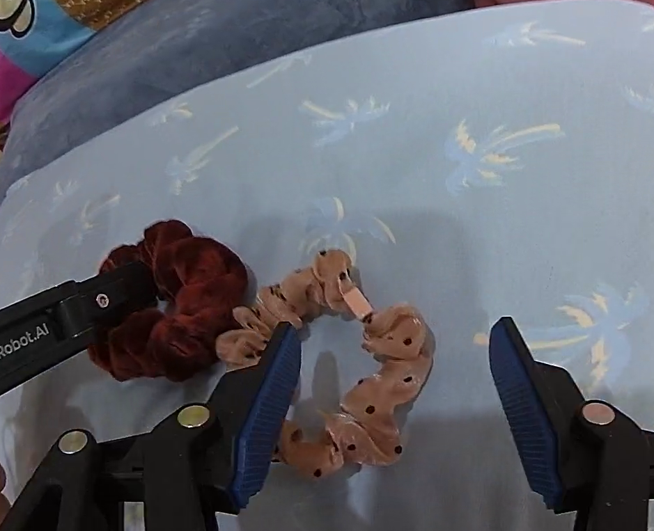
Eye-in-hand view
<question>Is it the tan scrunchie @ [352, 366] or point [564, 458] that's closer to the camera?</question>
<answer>point [564, 458]</answer>
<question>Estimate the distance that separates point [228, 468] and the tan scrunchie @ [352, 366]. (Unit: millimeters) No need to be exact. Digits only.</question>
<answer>73</answer>
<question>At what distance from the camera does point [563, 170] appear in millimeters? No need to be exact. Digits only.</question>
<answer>147</answer>
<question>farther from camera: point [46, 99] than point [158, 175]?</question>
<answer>Yes.</answer>
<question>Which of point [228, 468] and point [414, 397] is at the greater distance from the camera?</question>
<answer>point [414, 397]</answer>
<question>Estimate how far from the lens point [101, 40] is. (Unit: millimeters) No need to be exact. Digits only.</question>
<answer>600</answer>
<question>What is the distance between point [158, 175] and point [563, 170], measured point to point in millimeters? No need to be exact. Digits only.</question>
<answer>222</answer>
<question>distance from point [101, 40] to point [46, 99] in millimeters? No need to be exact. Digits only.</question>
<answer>169</answer>
